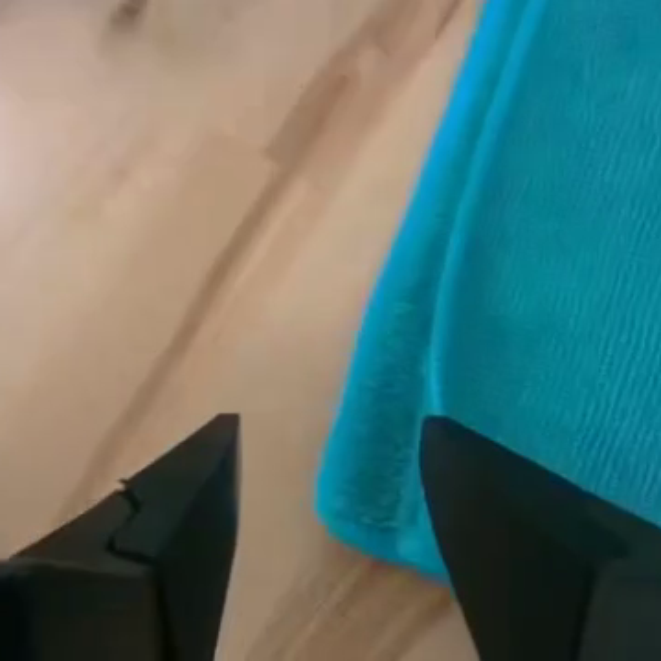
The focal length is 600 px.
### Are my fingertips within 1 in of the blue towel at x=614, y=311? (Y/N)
N

